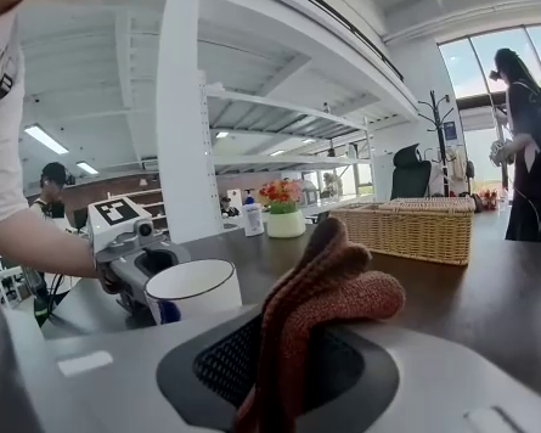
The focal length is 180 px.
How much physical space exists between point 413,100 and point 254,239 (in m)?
5.522

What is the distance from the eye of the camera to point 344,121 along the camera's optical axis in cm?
183.6

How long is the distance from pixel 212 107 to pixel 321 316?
149.3 centimetres

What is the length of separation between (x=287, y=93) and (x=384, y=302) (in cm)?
379.0

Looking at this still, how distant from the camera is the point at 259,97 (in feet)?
3.882

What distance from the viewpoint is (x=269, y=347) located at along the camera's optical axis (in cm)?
8.2

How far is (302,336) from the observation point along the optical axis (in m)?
0.072

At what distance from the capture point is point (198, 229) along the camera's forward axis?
92.0 centimetres

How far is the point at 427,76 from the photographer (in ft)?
10.532

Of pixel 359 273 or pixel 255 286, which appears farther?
pixel 255 286

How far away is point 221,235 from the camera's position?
2.547 feet

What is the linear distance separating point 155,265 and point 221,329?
208 mm

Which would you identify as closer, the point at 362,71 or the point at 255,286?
the point at 255,286

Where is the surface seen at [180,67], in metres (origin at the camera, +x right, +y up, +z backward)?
(-0.515, 0.820, -0.804)

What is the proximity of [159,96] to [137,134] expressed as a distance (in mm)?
3581

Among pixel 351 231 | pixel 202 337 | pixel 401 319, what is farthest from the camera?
pixel 351 231

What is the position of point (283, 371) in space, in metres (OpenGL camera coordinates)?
(0.006, -0.080, -0.078)

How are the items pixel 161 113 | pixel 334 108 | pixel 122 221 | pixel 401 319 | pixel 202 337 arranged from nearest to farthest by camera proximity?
1. pixel 202 337
2. pixel 401 319
3. pixel 122 221
4. pixel 161 113
5. pixel 334 108

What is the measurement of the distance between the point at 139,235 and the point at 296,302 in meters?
0.250

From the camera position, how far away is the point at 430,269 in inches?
9.47

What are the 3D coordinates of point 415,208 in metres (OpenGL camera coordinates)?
(0.264, 0.014, -0.278)

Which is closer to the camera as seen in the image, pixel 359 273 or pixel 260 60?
pixel 359 273

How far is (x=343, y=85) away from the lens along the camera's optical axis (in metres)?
2.869
